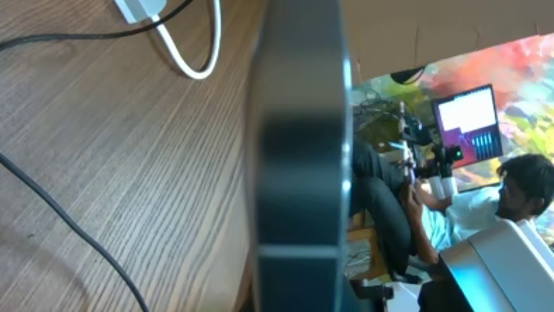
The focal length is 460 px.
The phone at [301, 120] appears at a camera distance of 0.045 m.
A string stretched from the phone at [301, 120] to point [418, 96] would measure 2.613 m.
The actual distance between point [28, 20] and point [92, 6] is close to 0.072 m.
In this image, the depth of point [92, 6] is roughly 0.394 m.
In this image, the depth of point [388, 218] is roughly 1.717 m.
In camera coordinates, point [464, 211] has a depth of 1.806 m.
